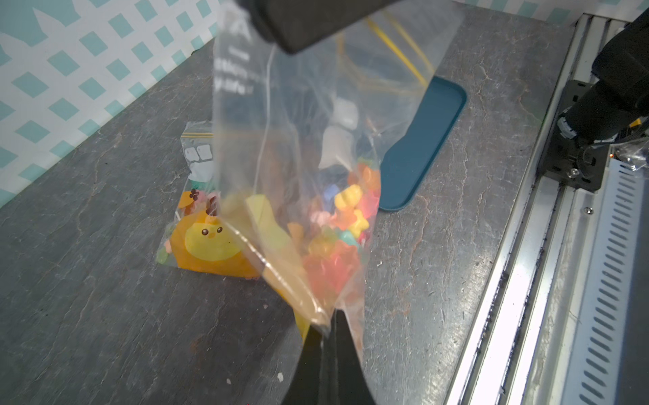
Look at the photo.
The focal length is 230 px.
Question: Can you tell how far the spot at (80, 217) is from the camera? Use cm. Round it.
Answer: Around 37 centimeters

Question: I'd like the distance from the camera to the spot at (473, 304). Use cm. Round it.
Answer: Around 26 centimeters

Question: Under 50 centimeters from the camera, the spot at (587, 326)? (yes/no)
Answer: Yes

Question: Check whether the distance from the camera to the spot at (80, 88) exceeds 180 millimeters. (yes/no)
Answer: Yes

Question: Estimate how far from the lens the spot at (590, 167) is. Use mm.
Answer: Around 307 millimeters

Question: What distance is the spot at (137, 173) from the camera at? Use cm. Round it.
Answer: Around 40 centimeters

